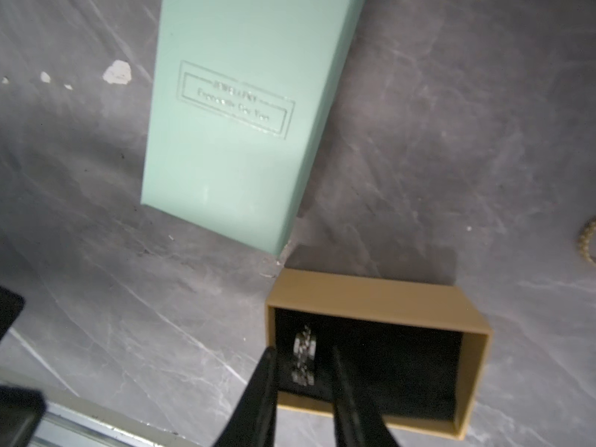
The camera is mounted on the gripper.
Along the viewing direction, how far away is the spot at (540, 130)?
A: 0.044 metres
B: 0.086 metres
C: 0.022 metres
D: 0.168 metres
B
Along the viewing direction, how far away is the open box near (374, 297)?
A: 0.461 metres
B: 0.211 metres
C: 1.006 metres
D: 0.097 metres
D
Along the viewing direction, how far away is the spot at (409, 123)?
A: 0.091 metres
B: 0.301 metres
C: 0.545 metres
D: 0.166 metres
A
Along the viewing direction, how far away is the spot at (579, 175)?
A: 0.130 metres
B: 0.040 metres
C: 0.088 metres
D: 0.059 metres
C
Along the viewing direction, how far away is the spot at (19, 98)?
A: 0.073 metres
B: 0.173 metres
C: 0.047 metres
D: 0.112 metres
D
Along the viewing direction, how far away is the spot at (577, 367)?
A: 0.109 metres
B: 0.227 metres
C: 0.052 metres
A
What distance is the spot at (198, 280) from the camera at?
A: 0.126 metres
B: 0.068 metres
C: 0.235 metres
A
